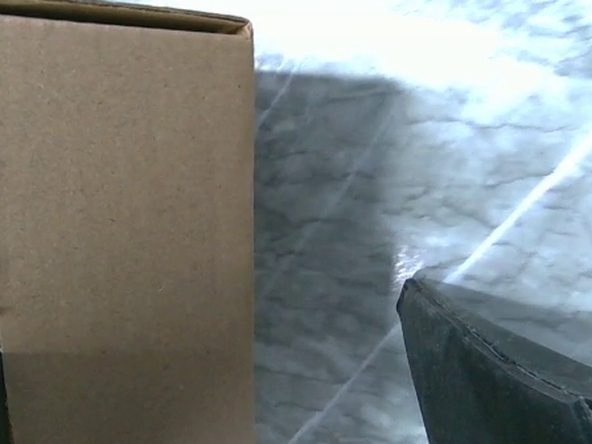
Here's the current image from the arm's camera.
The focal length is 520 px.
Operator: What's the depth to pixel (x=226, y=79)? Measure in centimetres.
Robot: approximately 9.2 cm
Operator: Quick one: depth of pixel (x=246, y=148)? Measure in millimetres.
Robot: approximately 96 mm
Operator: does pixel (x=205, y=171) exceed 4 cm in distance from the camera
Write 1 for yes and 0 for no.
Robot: 1
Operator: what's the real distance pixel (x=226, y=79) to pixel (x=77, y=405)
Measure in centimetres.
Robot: approximately 6.6 cm
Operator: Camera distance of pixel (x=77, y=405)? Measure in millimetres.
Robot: approximately 95 mm
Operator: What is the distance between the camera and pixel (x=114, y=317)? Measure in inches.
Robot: approximately 3.7 in
